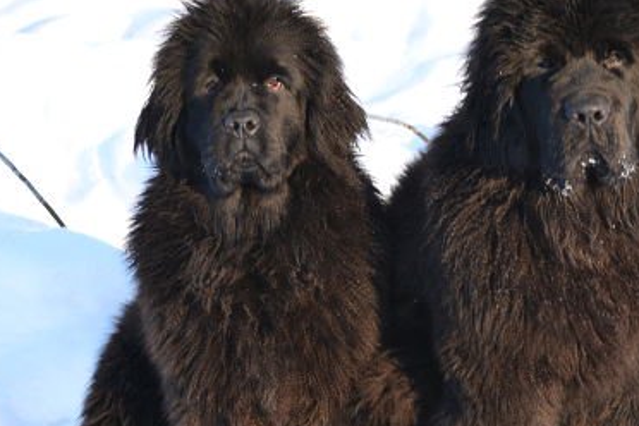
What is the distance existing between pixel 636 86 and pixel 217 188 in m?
1.25

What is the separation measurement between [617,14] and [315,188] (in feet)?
3.43

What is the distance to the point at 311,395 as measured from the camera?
388cm

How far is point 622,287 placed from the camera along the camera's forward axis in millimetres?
3663

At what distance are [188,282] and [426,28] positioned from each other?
4.32 m

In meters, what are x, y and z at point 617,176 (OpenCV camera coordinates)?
(0.82, -0.10, 3.56)

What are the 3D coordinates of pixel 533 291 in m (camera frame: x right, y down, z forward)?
(0.60, 0.22, 3.64)

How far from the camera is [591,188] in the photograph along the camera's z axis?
144 inches

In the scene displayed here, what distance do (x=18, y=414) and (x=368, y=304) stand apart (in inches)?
64.7

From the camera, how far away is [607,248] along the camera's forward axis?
3657 millimetres

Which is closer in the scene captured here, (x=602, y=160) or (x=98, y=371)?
(x=602, y=160)

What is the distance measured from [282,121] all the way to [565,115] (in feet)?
2.89

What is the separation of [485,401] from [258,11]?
1.36 metres

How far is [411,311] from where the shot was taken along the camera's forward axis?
394cm

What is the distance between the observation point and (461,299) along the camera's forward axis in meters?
3.67

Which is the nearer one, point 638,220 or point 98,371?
point 638,220

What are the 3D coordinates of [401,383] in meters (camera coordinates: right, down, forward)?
(0.25, 0.52, 3.90)

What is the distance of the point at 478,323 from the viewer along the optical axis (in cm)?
363

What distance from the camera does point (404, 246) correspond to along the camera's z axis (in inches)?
157

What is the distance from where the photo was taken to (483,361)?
364cm
